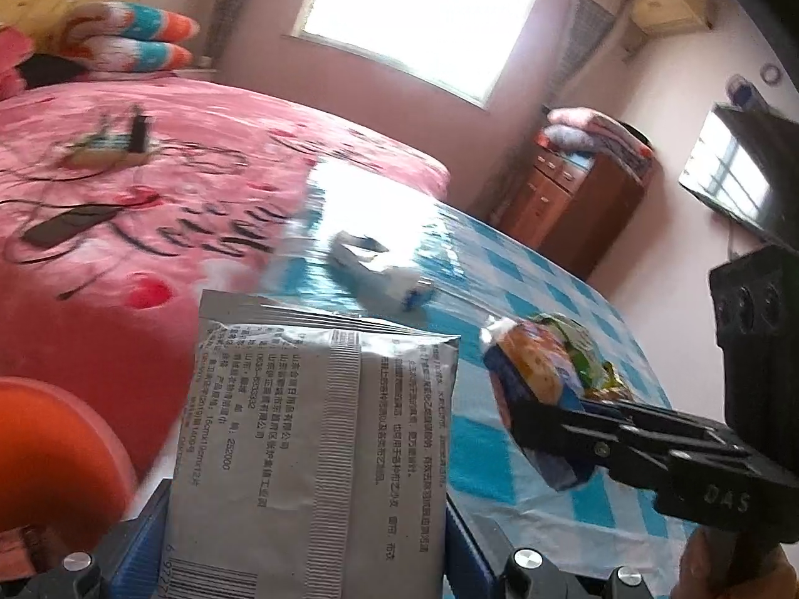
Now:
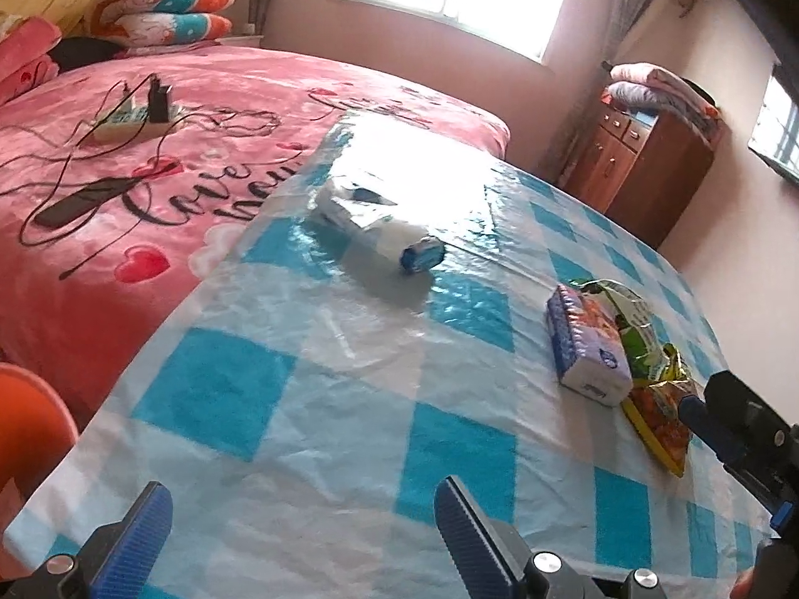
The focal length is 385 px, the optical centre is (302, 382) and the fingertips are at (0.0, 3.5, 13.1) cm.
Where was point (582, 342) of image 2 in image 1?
[542, 362]
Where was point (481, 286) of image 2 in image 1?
[460, 320]
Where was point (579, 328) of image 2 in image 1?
[540, 351]
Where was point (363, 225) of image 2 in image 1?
[374, 270]
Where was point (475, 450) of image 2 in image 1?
[479, 442]
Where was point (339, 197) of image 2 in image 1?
[348, 243]
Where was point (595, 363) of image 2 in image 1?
[554, 378]
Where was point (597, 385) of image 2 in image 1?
[558, 394]
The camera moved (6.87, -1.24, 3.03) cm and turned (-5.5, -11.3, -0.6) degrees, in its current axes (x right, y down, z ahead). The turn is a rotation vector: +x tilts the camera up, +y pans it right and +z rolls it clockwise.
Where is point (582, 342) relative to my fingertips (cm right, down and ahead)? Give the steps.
Match in image 1: (542, 362)
Lens distortion: large, but it mostly cancels out here
With the camera's turn undone = (542, 362) rotated by (5.5, 11.3, 0.6) degrees = (668, 321)
Disparity in x = 668 - 582 = 86 px
Pixels from centre = 668 - 302 = 366 px
Depth = (focal length * move right - pixels from centre * move ahead) / disparity = (385 * 6.87 - 366 * 3.03) / 86 = (2644.95 - 1108.98) / 86 = 1535.97 / 86 = 17.9 cm
Right of the camera ≈ 16.2 cm
Down from the camera ≈ -2.3 cm
From the fingertips = (right, down, depth) - fingertips = (16.2, -2.3, 17.9) - (0.0, 3.5, 13.1) = (16.2, -5.8, 4.8) cm
Would the fingertips close on that exact spot? no
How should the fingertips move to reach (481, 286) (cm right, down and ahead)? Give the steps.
Match in image 1: (460, 320)
Lens distortion: large, but it mostly cancels out here
With the camera's turn undone = (460, 320) rotated by (5.5, 11.3, 0.6) degrees = (564, 274)
Disparity in x = 564 - 481 = 83 px
Pixels from centre = 564 - 302 = 262 px
Depth = (focal length * move right - pixels from centre * move ahead) / disparity = (385 * 6.87 - 262 * 3.03) / 83 = (2644.95 - 793.86) / 83 = 1851.09 / 83 = 22.3 cm
Right of the camera ≈ 11.5 cm
Down from the camera ≈ -6.2 cm
From the fingertips = (right, down, depth) - fingertips = (11.5, -6.2, 22.3) - (0.0, 3.5, 13.1) = (11.5, -9.7, 9.2) cm
Would the fingertips close on that exact spot? no
